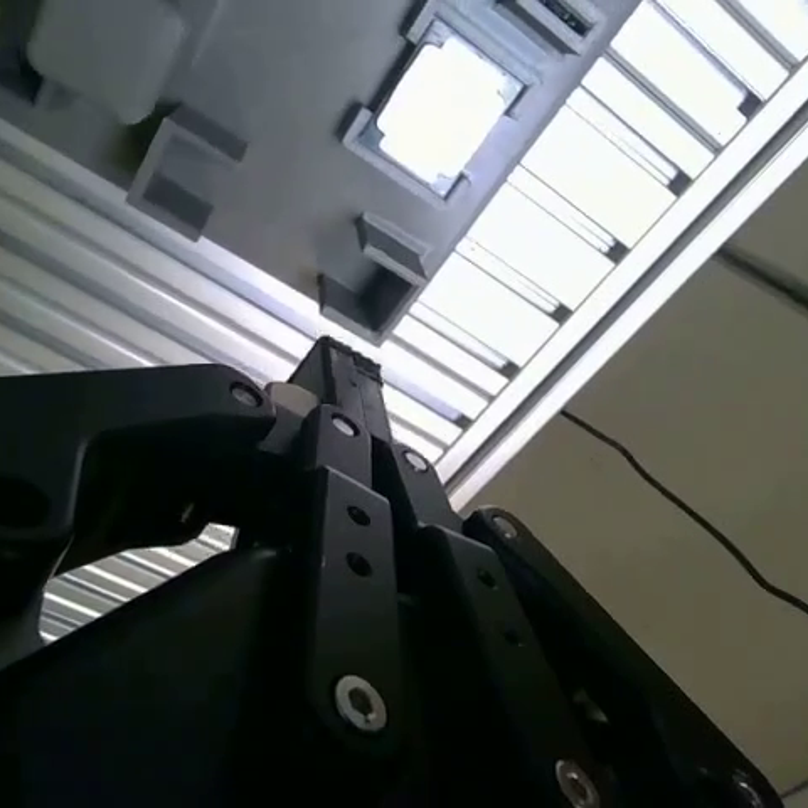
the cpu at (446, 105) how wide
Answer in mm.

About 42 millimeters, judging by the image.

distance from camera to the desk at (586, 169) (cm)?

Close to 30.7 centimeters.

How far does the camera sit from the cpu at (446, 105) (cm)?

The depth is 27.1 centimeters.

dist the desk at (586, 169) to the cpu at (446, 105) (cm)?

About 8.1 centimeters, straight-line.

